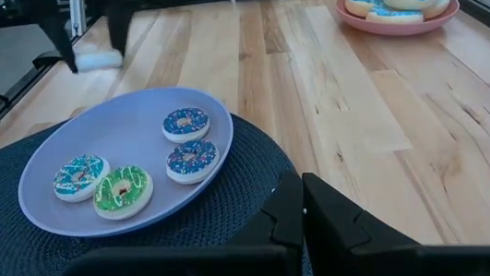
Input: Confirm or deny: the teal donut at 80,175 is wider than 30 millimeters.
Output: yes
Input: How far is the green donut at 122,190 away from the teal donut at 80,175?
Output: 50 millimeters
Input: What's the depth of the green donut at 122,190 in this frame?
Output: 253 millimeters
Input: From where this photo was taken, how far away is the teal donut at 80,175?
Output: 269 millimeters
